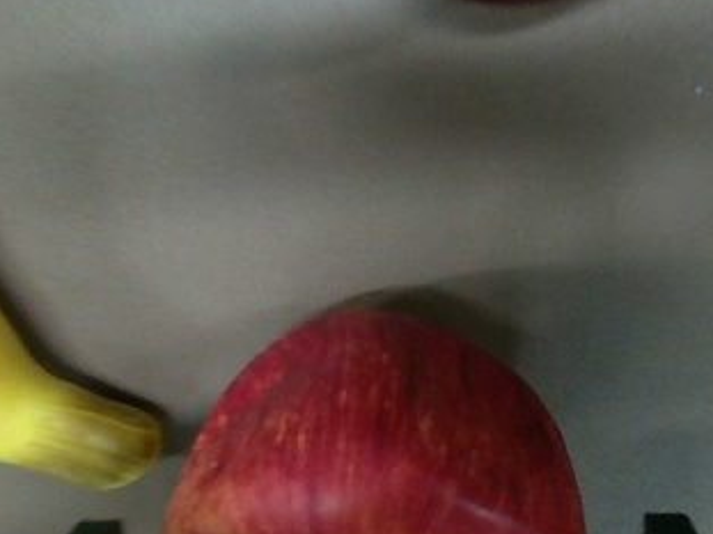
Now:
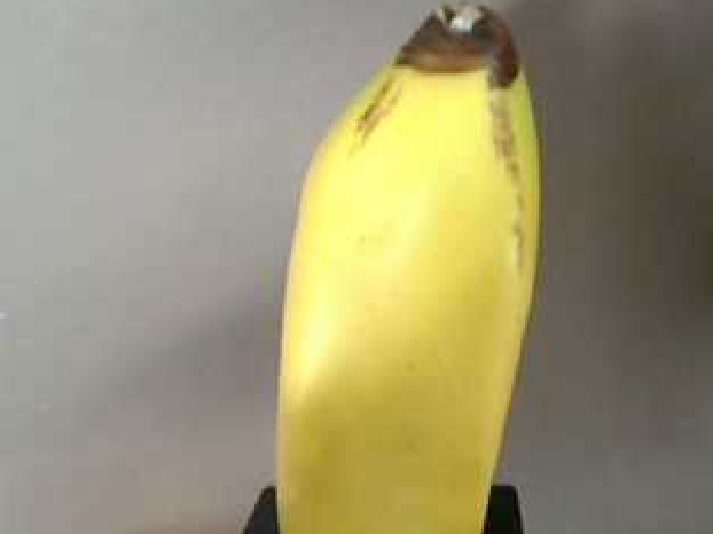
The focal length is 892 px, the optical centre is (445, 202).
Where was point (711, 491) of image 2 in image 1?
[61, 177]
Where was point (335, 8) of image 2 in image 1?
out of view
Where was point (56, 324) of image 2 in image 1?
out of view
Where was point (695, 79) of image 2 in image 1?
out of view
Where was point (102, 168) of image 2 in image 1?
out of view
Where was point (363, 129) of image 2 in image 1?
out of view
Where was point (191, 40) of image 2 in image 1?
out of view
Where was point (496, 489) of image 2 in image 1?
on the gripper
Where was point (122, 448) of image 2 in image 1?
out of view
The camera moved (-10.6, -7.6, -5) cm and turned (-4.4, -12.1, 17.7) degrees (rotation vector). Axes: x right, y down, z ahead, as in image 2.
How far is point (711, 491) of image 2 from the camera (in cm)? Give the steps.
In image 1: (61, 177)
Lens distortion: small
With the camera's turn undone = (61, 177) rotated by (4.4, 12.1, -17.7) degrees = (265, 196)
Disparity in x = 265 - 711 = -446 px
Pixels from centre = 265 - 445 = -180 px
Depth = (focal length * move right - pixels from centre * move ahead) / disparity = (892 * (-10.6) - (-180) * (-5)) / (-446) = (-9455.2 - 900) / (-446) = -10355.2 / (-446) = 23.2 cm
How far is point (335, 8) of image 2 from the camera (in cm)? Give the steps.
In image 1: out of view, so can't triangulate
Depth by eye ≈ 18.8 cm
